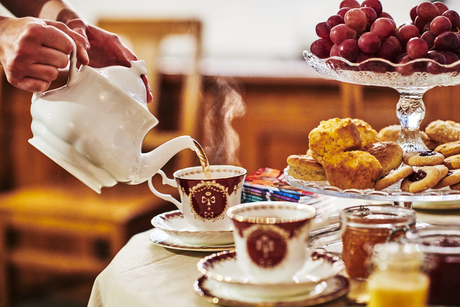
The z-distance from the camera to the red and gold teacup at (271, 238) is 73.8 cm.
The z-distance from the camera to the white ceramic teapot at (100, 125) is 82.9 cm.
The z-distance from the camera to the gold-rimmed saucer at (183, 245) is 90.1 cm.
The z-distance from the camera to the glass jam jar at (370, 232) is 77.7 cm.
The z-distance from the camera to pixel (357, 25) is 95.9 cm.
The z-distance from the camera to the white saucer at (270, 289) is 72.6 cm.
